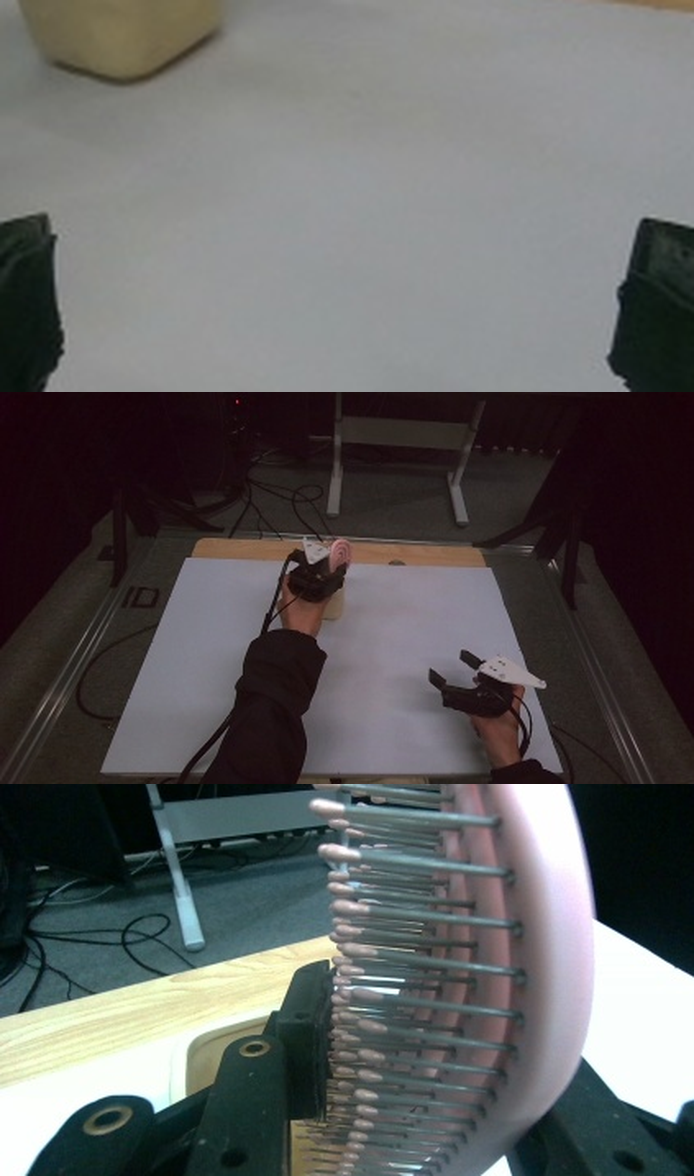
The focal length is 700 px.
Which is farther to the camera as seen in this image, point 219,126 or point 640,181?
point 219,126

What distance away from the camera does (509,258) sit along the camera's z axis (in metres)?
0.238

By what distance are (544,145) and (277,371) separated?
5.82 inches

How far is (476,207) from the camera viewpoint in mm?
259

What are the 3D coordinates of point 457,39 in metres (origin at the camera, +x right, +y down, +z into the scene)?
(0.055, -0.079, 0.365)

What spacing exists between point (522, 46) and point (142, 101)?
186mm

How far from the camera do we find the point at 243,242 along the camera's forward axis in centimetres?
24.7

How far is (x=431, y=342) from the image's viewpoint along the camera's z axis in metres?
0.211

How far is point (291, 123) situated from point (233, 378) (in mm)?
136

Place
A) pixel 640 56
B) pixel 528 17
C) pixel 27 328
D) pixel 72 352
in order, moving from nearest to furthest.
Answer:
pixel 27 328, pixel 72 352, pixel 640 56, pixel 528 17

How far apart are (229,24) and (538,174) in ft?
0.658

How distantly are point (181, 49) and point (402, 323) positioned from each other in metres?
0.202

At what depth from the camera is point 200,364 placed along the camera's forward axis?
8.05 inches

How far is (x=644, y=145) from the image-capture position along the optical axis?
0.942 feet

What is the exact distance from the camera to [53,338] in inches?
3.38

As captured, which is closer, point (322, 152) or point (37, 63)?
point (322, 152)

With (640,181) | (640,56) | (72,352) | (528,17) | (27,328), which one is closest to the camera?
(27,328)

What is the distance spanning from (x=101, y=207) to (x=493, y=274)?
0.484 ft

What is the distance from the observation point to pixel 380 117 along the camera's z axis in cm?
30.9

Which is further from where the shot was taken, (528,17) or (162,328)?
(528,17)

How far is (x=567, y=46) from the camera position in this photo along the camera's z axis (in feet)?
1.161

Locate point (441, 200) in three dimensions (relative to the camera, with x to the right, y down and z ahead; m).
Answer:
(0.034, 0.002, 0.263)

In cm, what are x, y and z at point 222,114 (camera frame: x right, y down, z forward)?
(-5.7, -3.7, 31.5)
